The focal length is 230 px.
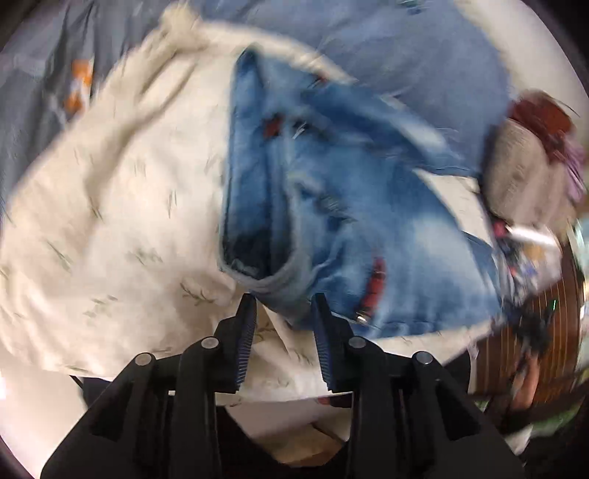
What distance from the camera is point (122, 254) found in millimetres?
123

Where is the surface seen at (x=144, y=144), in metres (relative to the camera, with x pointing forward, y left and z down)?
(0.155, 0.123, -0.085)

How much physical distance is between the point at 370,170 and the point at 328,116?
0.084 meters

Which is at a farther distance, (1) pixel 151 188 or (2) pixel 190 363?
(1) pixel 151 188

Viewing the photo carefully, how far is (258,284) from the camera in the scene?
4.90 inches

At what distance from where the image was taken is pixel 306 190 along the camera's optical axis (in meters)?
0.172

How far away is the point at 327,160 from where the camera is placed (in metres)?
0.199

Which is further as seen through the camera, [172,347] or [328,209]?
[328,209]

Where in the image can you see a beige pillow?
[522, 173]

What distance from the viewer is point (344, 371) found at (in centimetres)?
6.7

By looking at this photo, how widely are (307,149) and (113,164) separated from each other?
0.564 ft

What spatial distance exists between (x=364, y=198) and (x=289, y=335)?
139 millimetres

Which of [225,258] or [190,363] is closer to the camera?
[190,363]

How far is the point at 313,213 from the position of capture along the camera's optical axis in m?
0.165

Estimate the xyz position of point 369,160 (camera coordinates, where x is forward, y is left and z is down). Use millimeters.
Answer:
(232, -94, -93)

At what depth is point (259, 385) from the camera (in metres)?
0.127

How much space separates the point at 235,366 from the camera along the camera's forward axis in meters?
0.070

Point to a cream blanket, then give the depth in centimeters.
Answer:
(110, 220), 12.6 centimeters

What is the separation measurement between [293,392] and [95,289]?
0.153 m
